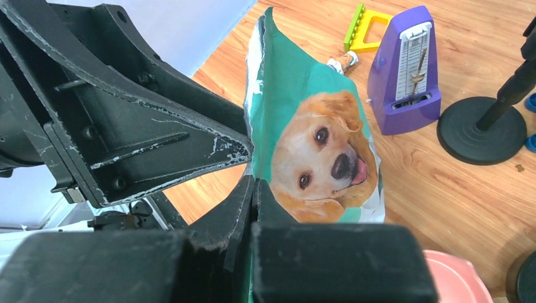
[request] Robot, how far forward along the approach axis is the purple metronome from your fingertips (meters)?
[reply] 0.235 m
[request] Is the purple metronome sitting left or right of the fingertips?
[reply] Right
